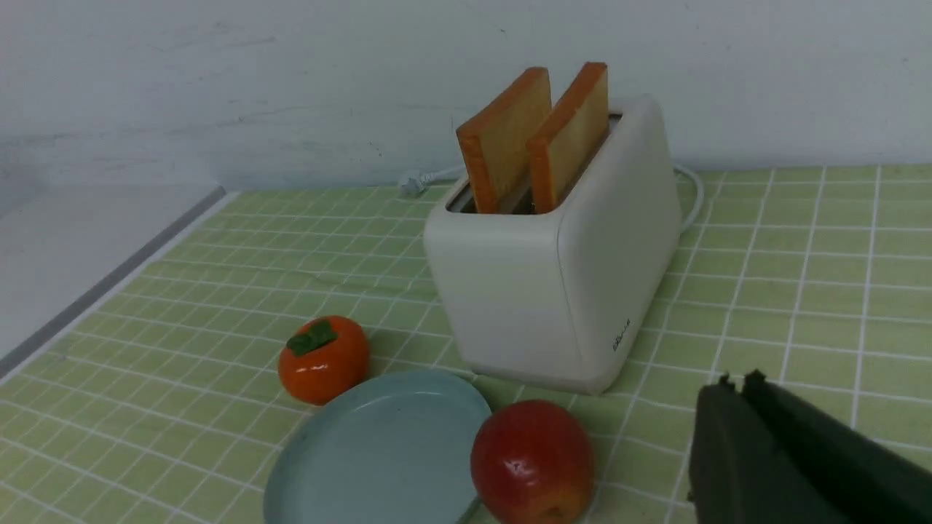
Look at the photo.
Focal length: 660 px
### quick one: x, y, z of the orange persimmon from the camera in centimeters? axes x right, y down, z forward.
-13.5, 7.0, 57.7

